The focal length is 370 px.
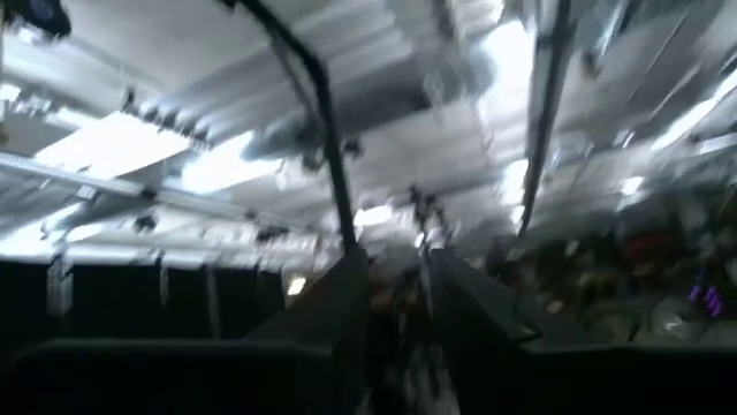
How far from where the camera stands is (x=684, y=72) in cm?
186.1

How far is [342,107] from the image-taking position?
176.5 cm

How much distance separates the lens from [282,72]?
58.63 inches

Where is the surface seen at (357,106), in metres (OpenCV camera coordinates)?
(-0.055, -0.485, 1.770)

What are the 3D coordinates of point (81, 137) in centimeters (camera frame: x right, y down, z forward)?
(-129.2, -31.9, 165.5)

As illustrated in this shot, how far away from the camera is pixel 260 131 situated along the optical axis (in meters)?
1.83

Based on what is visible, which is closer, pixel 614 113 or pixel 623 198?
pixel 614 113

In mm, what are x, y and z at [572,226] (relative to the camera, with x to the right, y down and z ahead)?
(1885, 163, 3427)

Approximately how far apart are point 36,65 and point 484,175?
2.42m

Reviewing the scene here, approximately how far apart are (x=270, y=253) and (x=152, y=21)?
2181 millimetres

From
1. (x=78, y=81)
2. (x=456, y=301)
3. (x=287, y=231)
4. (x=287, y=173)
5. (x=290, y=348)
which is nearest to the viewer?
(x=290, y=348)

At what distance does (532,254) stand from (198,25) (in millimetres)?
3226

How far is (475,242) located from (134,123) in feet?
9.76

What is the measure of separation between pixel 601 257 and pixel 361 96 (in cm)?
274.3

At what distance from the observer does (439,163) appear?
2407 mm

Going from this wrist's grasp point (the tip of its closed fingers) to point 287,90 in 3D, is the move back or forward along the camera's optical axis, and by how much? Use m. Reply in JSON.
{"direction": "forward", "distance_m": 1.481}

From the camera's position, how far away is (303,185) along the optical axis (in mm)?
2400

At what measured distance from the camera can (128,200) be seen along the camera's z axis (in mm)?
2228

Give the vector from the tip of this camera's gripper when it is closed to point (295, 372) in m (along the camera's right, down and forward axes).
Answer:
(-0.017, -0.003, -0.074)

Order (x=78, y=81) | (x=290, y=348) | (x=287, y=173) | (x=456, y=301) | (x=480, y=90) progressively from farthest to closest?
1. (x=287, y=173)
2. (x=480, y=90)
3. (x=78, y=81)
4. (x=456, y=301)
5. (x=290, y=348)

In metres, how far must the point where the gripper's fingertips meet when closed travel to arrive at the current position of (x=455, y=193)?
2.82

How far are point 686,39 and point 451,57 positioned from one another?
1079 millimetres

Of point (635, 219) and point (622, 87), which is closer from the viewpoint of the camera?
point (622, 87)

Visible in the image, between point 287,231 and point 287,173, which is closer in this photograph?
point 287,173

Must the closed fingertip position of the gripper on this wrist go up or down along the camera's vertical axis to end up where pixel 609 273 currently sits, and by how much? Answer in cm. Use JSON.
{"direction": "down", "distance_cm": 53.6}

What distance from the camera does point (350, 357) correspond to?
65mm

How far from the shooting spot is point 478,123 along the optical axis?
6.701 feet
